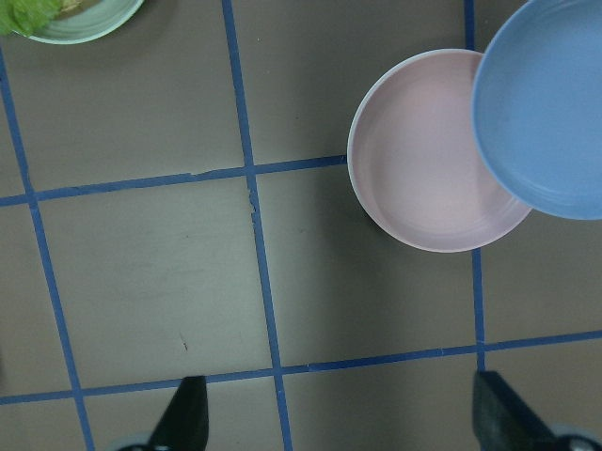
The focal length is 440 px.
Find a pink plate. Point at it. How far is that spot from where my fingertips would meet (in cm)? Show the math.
Where the fingertips would meet: at (337, 383), depth ≈ 16.0 cm
Pink plate: at (423, 160), depth ≈ 46.9 cm
Forward = object depth - fingertip depth = 46.9 - 16.0 = 30.9 cm
Right of the fingertips ≈ 11.7 cm
Down from the fingertips ≈ -13.0 cm
Total distance = √(forward² + right² + down²) = √(30.9² + 11.7² + (-13.0)²) = 35.5 cm
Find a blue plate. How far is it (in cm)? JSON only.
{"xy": [555, 104], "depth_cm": 41.6}
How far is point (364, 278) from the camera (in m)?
0.500
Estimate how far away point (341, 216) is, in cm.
48.7
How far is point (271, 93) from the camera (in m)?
0.460
